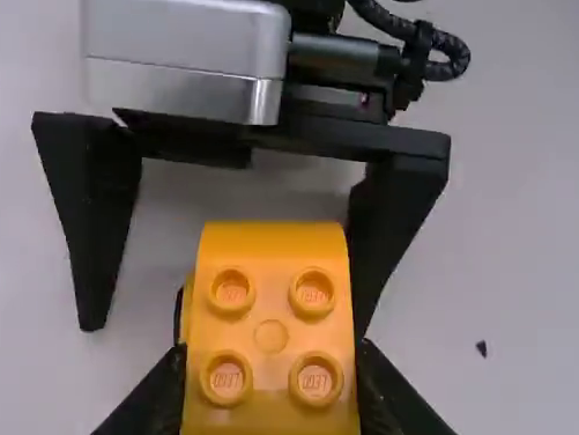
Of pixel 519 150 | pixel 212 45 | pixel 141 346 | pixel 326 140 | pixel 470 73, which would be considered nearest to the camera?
pixel 212 45

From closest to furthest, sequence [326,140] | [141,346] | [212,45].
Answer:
[212,45] → [326,140] → [141,346]

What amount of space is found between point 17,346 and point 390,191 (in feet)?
0.507

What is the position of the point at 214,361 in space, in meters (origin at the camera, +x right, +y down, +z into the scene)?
(-0.013, 0.026, 0.080)

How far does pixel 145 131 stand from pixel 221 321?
0.112 metres

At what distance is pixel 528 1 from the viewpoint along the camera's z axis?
12.26 inches

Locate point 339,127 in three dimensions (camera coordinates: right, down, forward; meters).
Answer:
(0.016, -0.029, 0.146)

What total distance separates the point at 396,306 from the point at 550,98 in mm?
167

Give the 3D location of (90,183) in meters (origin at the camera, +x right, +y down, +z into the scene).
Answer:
(-0.067, -0.012, 0.149)

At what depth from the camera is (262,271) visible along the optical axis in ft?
0.296

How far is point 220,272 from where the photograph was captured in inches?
3.46

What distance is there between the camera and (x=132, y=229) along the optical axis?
20.3 centimetres

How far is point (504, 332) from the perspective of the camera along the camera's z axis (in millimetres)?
196

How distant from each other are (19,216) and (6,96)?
77mm

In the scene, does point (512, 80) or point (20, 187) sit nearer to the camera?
point (20, 187)

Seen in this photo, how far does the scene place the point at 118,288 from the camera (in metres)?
0.189

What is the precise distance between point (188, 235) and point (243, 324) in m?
0.125

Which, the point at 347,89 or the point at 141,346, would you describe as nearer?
the point at 347,89

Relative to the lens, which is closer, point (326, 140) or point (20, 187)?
point (326, 140)

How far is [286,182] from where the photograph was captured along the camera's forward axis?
22.3cm

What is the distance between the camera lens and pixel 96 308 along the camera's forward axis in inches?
6.50

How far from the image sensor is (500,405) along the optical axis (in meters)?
0.182

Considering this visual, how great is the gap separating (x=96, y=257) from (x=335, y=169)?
0.401ft
